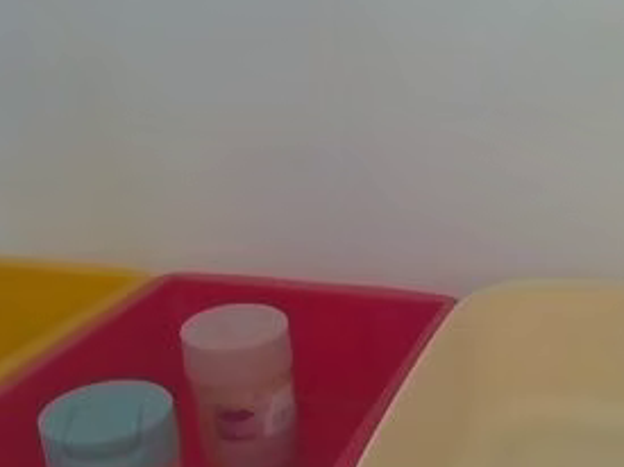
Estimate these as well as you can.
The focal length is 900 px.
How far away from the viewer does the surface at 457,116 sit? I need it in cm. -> 51 cm
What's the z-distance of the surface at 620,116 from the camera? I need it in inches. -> 19 in
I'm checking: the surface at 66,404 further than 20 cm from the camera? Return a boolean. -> true
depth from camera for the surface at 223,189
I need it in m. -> 0.60 m
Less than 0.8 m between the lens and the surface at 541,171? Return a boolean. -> true
